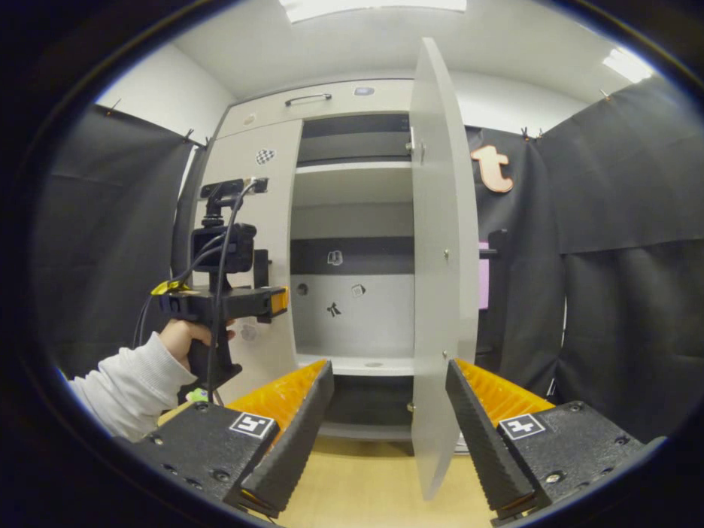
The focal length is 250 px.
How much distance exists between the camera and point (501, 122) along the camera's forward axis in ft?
2.945

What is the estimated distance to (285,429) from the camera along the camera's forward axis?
0.073 metres

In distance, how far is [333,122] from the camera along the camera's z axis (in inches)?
18.69

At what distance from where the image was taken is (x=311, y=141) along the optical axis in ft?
1.870

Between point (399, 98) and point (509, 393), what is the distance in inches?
23.46

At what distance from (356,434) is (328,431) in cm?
7.8

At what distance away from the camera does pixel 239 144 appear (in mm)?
465

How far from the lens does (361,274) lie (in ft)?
2.380

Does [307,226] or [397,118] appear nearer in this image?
[397,118]

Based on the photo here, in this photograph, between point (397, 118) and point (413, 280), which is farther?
point (413, 280)

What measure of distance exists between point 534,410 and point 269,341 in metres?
0.465

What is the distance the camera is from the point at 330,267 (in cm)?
74.5

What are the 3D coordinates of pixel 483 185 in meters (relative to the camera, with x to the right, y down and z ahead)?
(0.563, -0.403, 0.896)

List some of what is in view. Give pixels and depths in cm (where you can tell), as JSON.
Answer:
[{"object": "handle", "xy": [307, 98], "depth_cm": 45.1}, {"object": "floor", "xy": [365, 490]}, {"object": "white sleeve", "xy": [132, 385]}]

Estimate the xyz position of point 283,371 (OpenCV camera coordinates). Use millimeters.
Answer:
(-151, 250, 443)

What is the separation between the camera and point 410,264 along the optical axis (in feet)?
2.272

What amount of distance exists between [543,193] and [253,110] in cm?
120.6

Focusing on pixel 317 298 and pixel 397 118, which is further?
pixel 317 298
